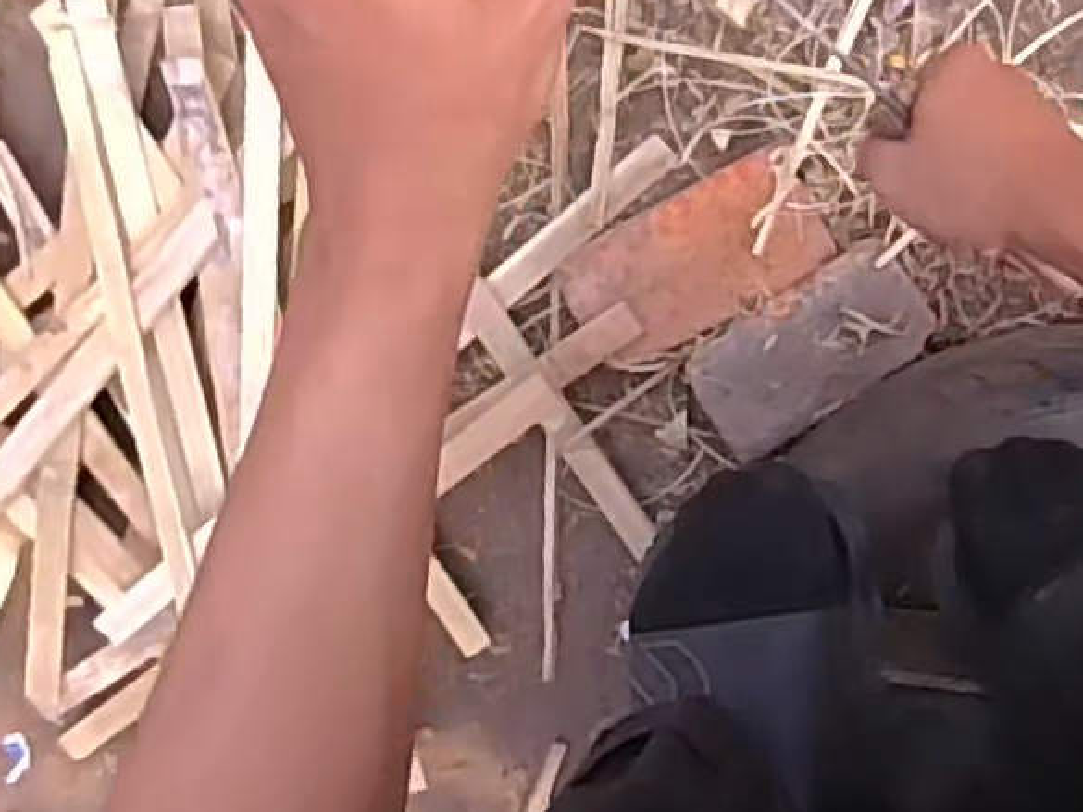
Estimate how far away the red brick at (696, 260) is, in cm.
79.0
